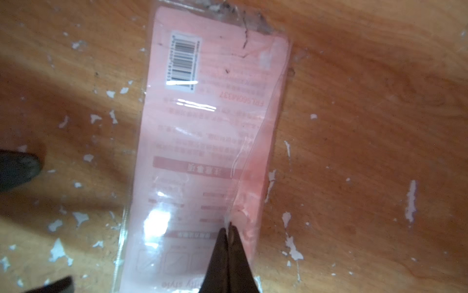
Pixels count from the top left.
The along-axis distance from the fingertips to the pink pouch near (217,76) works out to 4.5cm.
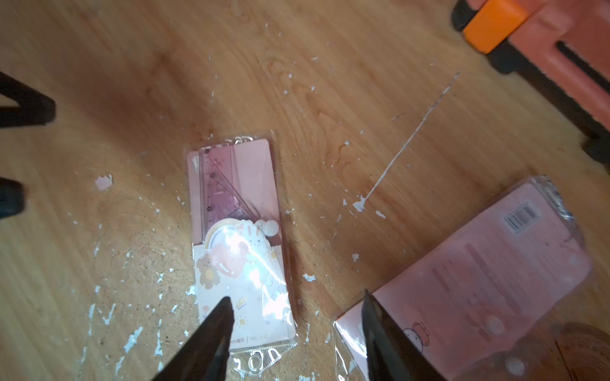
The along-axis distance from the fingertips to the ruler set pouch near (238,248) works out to 8.5cm.
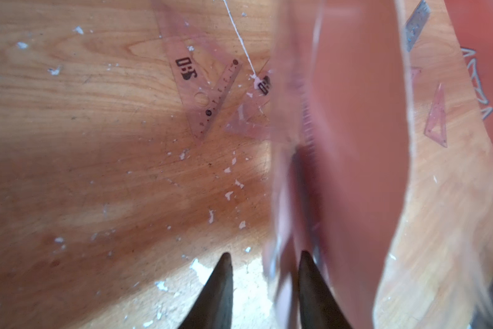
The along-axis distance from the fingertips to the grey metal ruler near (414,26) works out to 34.4cm.
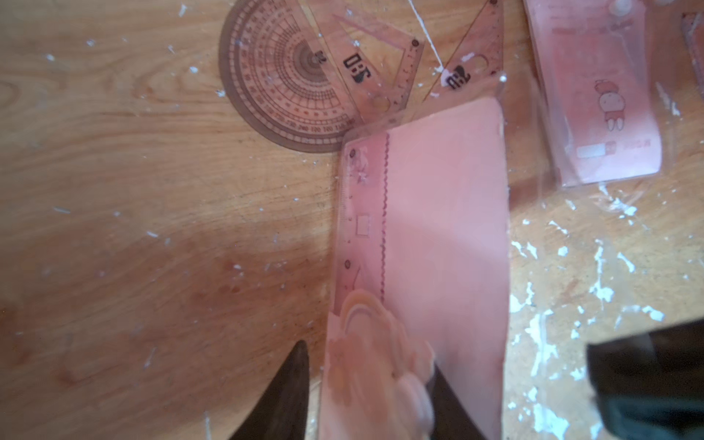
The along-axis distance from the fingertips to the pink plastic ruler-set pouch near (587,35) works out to 13.4cm.
